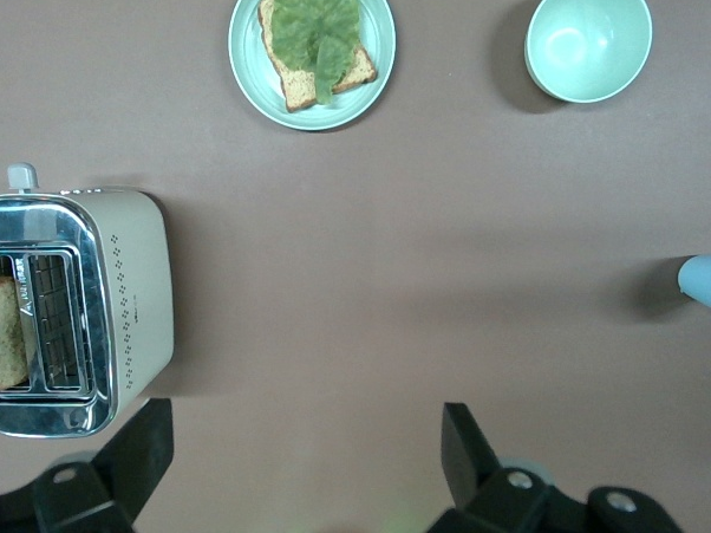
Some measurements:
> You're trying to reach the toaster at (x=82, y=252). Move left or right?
Left
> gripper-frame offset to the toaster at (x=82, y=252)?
Left: 0.234 meters / up: 0.040 meters / forward: 0.276 meters
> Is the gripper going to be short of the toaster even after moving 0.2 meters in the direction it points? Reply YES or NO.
YES
